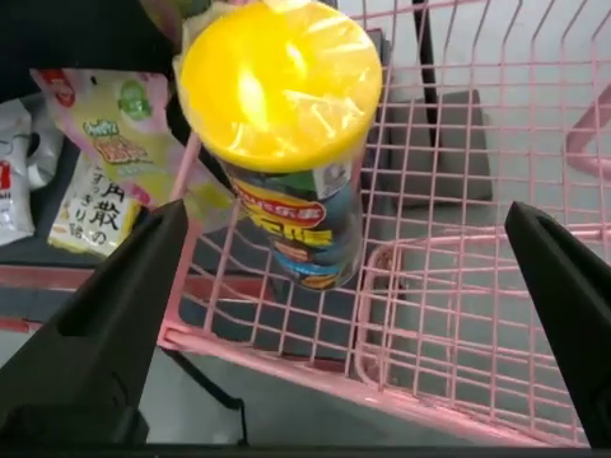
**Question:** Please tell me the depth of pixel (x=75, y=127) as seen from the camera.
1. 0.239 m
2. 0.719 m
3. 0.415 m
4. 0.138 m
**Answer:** 3

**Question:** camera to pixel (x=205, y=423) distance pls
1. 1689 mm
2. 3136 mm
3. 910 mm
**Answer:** 3

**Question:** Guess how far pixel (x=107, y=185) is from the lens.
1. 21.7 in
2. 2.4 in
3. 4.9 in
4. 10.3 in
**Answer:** 1

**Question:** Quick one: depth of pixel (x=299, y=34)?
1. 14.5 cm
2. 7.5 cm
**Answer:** 1

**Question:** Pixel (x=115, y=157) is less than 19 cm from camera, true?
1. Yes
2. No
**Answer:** 2

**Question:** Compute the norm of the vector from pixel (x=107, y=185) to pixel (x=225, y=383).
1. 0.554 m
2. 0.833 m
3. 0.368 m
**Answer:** 1

